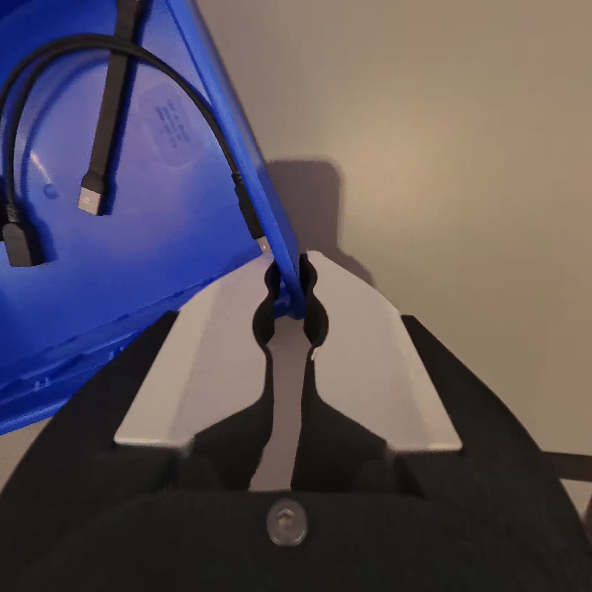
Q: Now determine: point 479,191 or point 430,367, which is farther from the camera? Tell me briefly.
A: Depth comparison of point 479,191 and point 430,367: the farther is point 479,191.
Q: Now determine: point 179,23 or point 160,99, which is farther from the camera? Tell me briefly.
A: Depth comparison of point 179,23 and point 160,99: the farther is point 160,99.
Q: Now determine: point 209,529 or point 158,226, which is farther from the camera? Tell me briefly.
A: Depth comparison of point 209,529 and point 158,226: the farther is point 158,226.
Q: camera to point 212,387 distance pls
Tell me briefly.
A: The camera is separated from point 212,387 by 7.4 centimetres.
